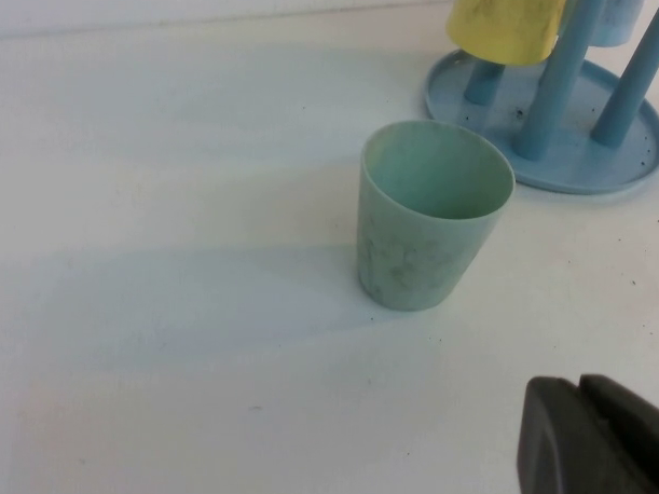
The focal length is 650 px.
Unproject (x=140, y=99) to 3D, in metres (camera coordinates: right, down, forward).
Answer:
(-0.131, -0.102, 0.459)

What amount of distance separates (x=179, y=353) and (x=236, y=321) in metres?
0.034

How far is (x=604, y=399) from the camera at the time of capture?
0.328 ft

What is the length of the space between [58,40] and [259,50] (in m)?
0.149

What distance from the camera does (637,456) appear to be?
3.45 inches

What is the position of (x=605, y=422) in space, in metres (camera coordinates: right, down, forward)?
(0.039, 0.025, 0.093)

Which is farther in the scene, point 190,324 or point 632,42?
point 632,42

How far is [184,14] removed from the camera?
0.533 metres

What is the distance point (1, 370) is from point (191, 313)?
92mm

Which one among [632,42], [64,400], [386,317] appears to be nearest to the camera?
[64,400]

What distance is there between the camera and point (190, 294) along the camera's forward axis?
13.85 inches

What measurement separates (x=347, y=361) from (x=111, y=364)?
0.117m

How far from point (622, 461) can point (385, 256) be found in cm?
24.5

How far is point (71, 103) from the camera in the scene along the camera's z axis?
445 mm

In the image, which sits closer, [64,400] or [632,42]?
[64,400]

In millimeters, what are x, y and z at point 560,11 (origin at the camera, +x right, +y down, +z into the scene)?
(149, -152, 434)

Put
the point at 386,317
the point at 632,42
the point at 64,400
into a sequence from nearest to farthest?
the point at 64,400 < the point at 386,317 < the point at 632,42

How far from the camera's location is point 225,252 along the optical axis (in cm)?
37.6

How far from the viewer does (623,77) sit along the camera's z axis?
1.551 ft

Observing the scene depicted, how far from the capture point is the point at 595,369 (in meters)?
0.359

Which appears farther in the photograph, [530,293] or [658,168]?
[658,168]

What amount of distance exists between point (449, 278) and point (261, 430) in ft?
0.403

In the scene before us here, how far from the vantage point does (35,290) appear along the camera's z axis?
0.339m
